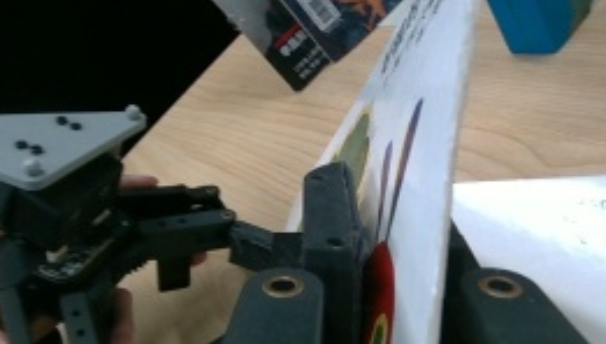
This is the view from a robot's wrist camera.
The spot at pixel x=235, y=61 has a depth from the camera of 547 mm.
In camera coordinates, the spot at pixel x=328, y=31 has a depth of 388 mm.
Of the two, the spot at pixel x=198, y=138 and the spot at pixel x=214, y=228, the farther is the spot at pixel x=198, y=138.
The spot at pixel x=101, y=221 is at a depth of 230 mm.
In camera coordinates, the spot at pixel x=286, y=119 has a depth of 385 mm.
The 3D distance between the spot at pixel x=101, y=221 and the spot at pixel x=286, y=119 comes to 185 mm.
